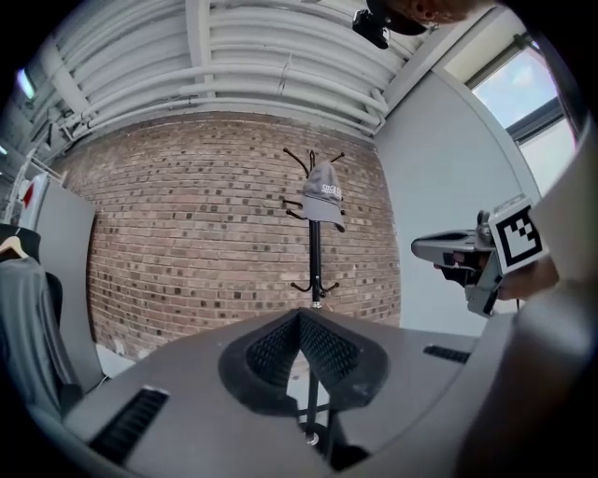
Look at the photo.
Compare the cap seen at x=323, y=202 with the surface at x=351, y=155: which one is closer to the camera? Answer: the cap seen at x=323, y=202
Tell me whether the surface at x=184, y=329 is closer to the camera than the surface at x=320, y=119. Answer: yes
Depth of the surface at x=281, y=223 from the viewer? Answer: roughly 93.5 cm
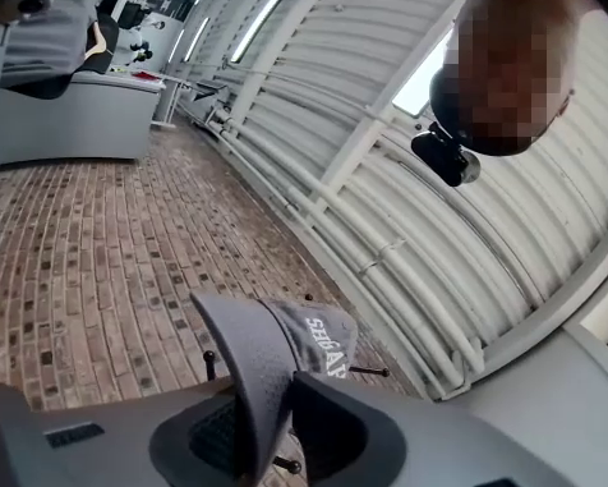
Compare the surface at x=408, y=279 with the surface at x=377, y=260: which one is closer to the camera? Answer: the surface at x=408, y=279
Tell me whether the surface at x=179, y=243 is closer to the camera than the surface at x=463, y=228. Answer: yes
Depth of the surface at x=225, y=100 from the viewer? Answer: roughly 273.1 cm
